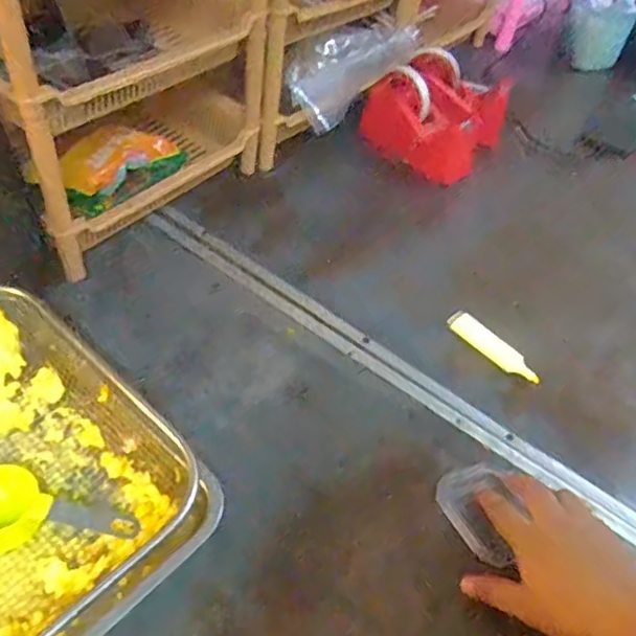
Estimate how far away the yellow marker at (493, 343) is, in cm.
63.7
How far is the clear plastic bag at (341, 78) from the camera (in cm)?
83.6
